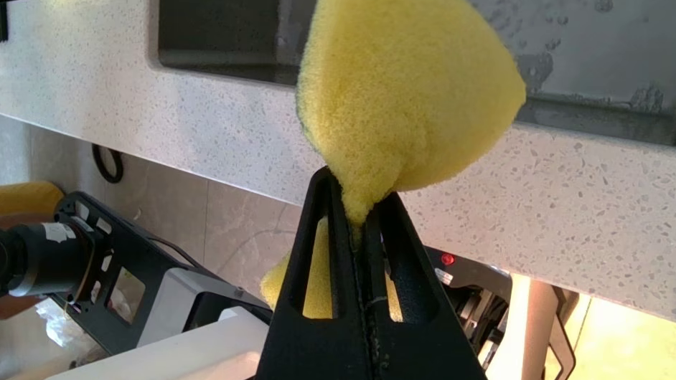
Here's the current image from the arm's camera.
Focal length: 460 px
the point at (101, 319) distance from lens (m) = 0.56
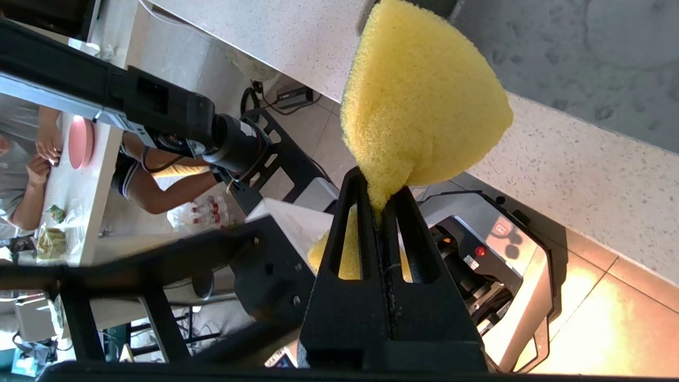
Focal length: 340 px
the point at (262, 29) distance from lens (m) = 0.64
